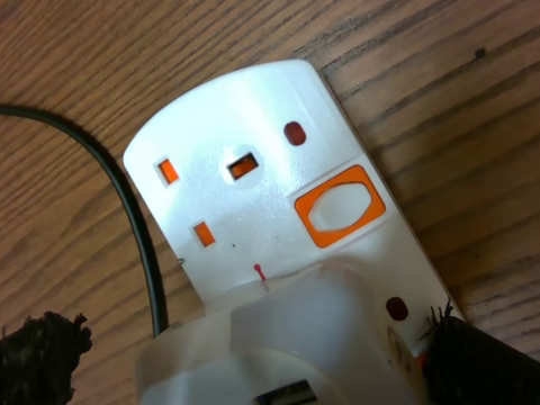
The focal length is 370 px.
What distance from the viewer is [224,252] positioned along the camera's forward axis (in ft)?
0.359

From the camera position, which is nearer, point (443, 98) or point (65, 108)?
point (443, 98)

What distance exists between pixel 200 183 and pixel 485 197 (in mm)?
86

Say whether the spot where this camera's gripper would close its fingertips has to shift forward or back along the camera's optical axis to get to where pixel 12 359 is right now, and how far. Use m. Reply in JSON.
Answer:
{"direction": "back", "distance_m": 0.026}

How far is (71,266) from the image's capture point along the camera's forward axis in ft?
0.534

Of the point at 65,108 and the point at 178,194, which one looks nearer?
the point at 178,194

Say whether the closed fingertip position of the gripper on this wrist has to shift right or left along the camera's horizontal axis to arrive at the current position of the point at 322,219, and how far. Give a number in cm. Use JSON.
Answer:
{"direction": "right", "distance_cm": 1.8}

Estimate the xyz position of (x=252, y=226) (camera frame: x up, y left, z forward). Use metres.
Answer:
(-0.007, 0.005, 0.105)

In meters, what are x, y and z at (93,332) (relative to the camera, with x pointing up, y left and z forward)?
(-0.060, 0.082, 0.166)

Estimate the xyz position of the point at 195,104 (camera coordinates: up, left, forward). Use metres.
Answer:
(0.028, 0.022, 0.104)

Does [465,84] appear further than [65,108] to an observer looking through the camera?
No

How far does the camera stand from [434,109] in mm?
111

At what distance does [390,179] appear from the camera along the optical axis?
0.118 meters

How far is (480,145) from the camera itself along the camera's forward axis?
10.9 cm

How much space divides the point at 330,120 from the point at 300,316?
5.3 centimetres

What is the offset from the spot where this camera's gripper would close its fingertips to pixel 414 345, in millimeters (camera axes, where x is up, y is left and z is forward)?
(-4, -43, 5)

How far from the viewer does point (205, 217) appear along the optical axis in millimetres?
110

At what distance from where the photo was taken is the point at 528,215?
4.30 inches

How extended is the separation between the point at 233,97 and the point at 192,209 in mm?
36

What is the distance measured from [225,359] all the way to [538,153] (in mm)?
102

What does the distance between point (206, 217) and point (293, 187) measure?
29 millimetres

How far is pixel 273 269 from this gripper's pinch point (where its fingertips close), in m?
0.019

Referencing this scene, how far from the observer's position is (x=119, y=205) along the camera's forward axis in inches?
5.88

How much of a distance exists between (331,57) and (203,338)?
3.59 inches

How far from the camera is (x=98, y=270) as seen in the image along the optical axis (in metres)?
0.159
